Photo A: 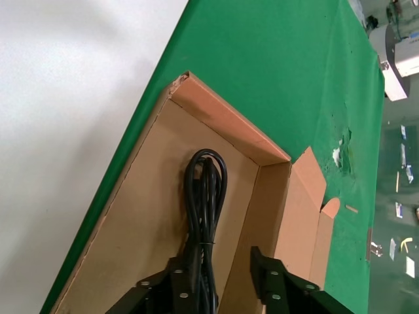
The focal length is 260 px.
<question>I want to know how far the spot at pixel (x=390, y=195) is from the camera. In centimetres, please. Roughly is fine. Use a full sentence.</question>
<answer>The image puts the spot at pixel (x=390, y=195) at a depth of 282 cm.</answer>
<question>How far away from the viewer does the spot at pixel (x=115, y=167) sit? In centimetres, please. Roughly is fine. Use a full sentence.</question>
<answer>The depth of the spot at pixel (x=115, y=167) is 24 cm.</answer>
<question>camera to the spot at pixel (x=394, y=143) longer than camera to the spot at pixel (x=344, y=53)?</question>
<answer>Yep</answer>
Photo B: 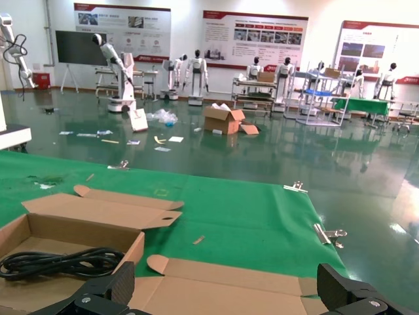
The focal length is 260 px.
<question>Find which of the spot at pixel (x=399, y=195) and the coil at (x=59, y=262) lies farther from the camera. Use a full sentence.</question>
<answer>Looking at the spot at pixel (x=399, y=195) and the coil at (x=59, y=262), the one further back is the spot at pixel (x=399, y=195).</answer>
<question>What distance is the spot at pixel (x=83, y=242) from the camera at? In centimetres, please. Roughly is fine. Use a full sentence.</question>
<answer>From where the picture was taken, the spot at pixel (x=83, y=242) is about 50 cm away.</answer>
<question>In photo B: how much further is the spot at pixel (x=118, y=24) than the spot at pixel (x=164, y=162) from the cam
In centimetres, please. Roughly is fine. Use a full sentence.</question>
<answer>The depth gap between the spot at pixel (x=164, y=162) and the farther spot at pixel (x=118, y=24) is 343 cm.</answer>
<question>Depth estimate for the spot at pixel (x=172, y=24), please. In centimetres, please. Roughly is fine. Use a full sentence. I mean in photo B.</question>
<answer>From where the picture was taken, the spot at pixel (x=172, y=24) is about 645 cm away.</answer>
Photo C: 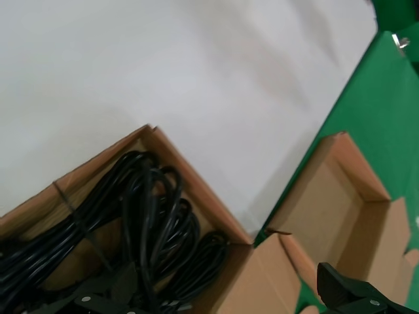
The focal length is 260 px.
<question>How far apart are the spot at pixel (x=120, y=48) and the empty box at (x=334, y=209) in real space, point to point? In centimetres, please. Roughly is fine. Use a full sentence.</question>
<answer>As the crow flies, the spot at pixel (x=120, y=48) to the empty box at (x=334, y=209) is 45 cm.</answer>
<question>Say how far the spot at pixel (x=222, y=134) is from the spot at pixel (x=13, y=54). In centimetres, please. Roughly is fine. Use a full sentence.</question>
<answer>The spot at pixel (x=222, y=134) and the spot at pixel (x=13, y=54) sit about 26 cm from each other.</answer>
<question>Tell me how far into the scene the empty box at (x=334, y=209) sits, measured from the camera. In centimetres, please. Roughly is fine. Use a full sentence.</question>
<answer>The distance between the camera and the empty box at (x=334, y=209) comes out to 49 cm.</answer>
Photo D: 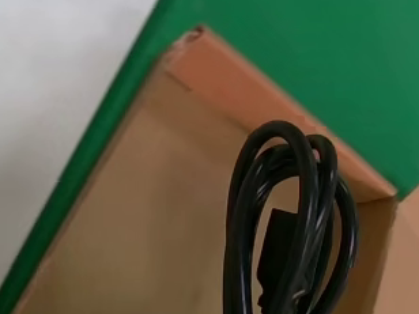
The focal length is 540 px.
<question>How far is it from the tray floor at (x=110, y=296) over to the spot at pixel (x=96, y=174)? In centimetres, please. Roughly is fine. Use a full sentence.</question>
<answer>The straight-line distance between the tray floor at (x=110, y=296) and the spot at pixel (x=96, y=174) is 7 cm.</answer>
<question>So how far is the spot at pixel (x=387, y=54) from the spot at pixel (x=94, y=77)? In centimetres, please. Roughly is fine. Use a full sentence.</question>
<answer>The distance of the spot at pixel (x=387, y=54) from the spot at pixel (x=94, y=77) is about 28 cm.</answer>
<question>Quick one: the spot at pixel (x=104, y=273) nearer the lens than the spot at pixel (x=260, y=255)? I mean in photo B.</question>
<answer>Yep</answer>
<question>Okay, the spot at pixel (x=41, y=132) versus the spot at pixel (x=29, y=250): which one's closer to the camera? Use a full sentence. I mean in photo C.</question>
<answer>When the spot at pixel (x=41, y=132) and the spot at pixel (x=29, y=250) are compared by distance to the camera, the closer is the spot at pixel (x=29, y=250).</answer>
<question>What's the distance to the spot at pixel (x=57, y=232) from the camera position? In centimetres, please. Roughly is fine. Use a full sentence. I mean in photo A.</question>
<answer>The estimated depth of the spot at pixel (x=57, y=232) from the camera is 20 cm.</answer>
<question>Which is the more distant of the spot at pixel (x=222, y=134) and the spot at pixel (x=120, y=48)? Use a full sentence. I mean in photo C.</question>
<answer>Checking the spot at pixel (x=222, y=134) against the spot at pixel (x=120, y=48), the farther from the camera turns out to be the spot at pixel (x=222, y=134).</answer>
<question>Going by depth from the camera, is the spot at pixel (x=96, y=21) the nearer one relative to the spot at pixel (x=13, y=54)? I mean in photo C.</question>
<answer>Nope</answer>
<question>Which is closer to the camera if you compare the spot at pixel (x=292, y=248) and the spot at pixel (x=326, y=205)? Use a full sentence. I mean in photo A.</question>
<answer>Comparing how far the spot at pixel (x=292, y=248) and the spot at pixel (x=326, y=205) are from the camera, the nearer is the spot at pixel (x=292, y=248).</answer>
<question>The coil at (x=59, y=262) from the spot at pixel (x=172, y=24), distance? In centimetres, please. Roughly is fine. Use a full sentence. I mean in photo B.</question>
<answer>The coil at (x=59, y=262) and the spot at pixel (x=172, y=24) are 706 cm apart.</answer>
